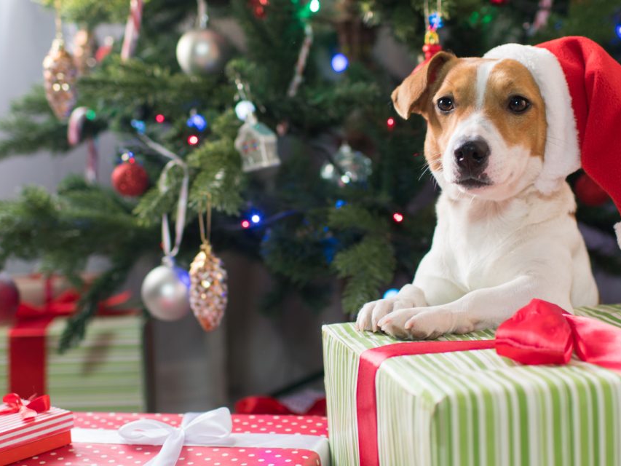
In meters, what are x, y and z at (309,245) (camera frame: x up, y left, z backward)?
(-0.02, 0.00, -1.42)

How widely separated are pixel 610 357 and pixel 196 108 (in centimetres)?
92

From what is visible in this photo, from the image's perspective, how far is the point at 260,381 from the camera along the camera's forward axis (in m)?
2.08

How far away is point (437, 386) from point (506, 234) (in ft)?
1.04

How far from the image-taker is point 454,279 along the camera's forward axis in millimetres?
940

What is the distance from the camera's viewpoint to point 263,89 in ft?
4.41

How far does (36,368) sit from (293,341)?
29.7 inches

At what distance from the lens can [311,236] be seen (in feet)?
4.53

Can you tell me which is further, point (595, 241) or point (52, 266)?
point (595, 241)

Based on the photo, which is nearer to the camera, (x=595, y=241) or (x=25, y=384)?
(x=25, y=384)

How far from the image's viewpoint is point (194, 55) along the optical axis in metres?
1.39

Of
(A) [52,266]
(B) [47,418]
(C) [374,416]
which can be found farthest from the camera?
(A) [52,266]

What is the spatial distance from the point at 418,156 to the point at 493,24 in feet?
1.01

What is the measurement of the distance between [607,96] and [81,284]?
3.63 feet

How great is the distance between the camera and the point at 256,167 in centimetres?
124

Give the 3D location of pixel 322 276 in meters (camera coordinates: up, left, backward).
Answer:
(-0.08, -0.02, -1.45)

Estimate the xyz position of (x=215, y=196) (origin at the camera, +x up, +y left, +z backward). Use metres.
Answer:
(0.06, 0.14, -1.17)

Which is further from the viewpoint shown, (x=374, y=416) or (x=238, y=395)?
(x=238, y=395)

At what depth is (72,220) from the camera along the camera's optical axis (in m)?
1.44

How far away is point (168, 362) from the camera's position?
1893 mm

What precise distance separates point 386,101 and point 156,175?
1.74 feet

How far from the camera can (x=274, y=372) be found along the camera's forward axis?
208 cm

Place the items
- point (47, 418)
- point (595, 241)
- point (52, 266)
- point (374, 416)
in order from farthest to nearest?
point (595, 241) → point (52, 266) → point (47, 418) → point (374, 416)
